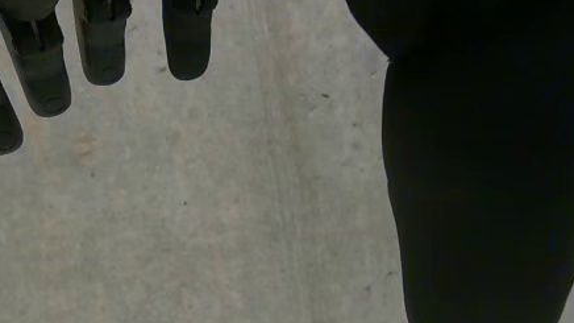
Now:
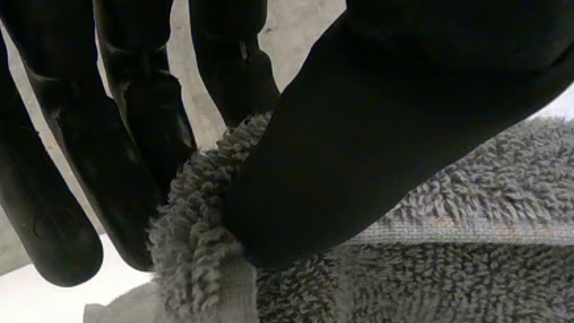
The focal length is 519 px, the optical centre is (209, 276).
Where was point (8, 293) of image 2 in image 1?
out of view
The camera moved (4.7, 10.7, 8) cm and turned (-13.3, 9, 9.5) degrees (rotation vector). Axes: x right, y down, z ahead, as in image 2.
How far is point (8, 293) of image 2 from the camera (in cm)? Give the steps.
Same point in image 1: out of view, so can't triangulate
Depth ≈ 57.2 cm
